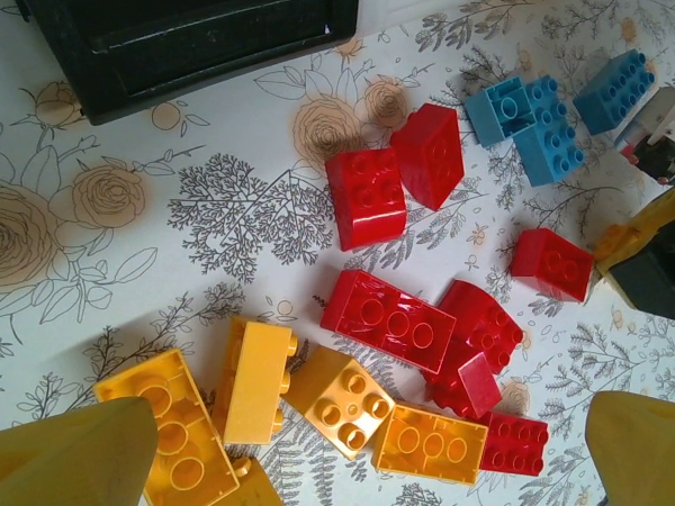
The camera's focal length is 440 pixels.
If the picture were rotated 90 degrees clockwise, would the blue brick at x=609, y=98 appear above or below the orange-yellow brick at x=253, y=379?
below
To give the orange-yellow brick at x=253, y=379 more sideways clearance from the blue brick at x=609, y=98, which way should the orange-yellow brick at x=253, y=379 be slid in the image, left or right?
left
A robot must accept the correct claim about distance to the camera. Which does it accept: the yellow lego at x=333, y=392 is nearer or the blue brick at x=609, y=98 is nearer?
the yellow lego is nearer
